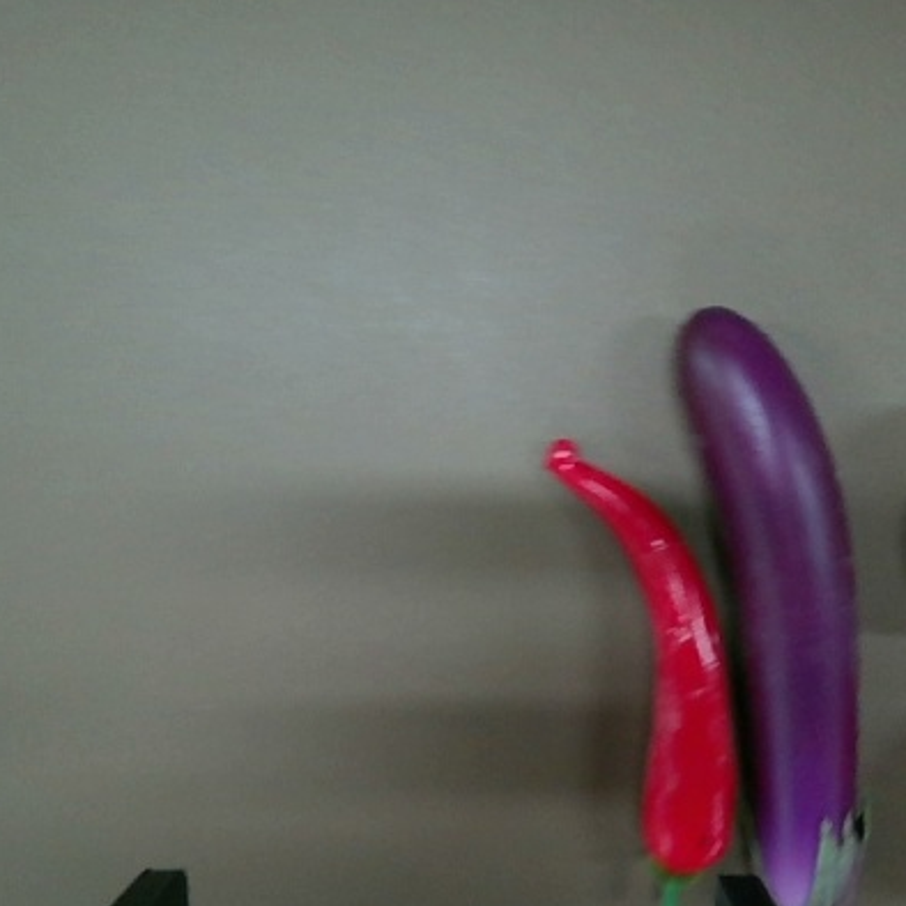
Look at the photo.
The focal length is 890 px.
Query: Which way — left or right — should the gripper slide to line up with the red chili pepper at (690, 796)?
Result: right
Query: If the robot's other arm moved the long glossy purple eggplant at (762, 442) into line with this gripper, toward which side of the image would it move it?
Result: left
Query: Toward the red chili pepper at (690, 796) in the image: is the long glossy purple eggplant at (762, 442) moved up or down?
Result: down
